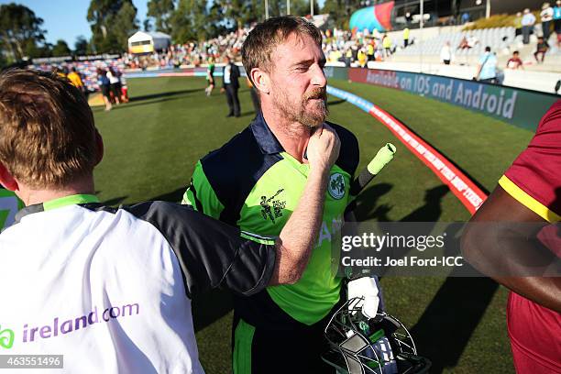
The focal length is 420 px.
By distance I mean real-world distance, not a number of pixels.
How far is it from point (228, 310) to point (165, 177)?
5.27 meters

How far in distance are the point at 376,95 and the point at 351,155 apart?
16.8m

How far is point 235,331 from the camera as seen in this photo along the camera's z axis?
2.41 m

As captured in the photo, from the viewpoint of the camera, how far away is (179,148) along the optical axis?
11469mm

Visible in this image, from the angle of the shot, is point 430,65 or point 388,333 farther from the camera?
point 430,65

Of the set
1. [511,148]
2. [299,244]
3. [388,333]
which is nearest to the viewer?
[299,244]

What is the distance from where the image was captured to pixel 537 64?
19734mm

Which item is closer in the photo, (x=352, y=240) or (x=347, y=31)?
(x=352, y=240)

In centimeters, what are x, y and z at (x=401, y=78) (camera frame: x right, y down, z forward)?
(575, -514, 1970)

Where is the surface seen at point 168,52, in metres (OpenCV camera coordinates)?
(-18.49, -22.11, 68.50)

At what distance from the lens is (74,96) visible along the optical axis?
4.15 ft

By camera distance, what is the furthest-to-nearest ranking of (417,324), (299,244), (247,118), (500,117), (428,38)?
1. (428,38)
2. (247,118)
3. (500,117)
4. (417,324)
5. (299,244)

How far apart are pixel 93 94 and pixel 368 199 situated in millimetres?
27647

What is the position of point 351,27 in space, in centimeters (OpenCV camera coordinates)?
(927, -2075, 5428)

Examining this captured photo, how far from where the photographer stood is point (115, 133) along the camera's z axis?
14.5m

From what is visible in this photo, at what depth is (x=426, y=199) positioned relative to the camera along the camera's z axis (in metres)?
6.86

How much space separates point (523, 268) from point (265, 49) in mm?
1570

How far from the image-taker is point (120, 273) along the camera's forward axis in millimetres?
1170

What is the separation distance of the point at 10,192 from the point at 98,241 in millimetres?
4156

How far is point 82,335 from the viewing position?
1141 millimetres

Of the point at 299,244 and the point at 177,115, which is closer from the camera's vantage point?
the point at 299,244

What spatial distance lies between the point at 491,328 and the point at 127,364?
3.68m

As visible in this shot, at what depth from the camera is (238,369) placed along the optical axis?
7.63 ft
